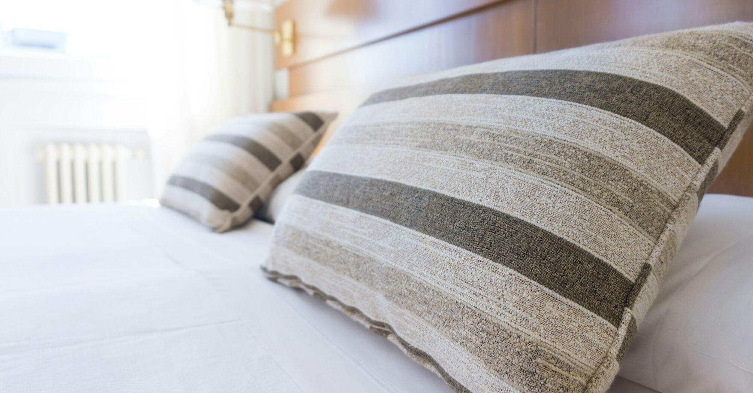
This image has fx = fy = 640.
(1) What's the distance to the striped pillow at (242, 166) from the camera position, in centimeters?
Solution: 140.7 centimeters
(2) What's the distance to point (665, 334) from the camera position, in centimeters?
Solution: 72.4 centimeters
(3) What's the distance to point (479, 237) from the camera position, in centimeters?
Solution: 69.2 centimeters
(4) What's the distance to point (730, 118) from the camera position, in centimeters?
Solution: 70.7 centimeters
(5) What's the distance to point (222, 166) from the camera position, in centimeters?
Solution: 141.4 centimeters
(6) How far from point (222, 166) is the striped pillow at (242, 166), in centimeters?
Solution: 4.7 centimeters
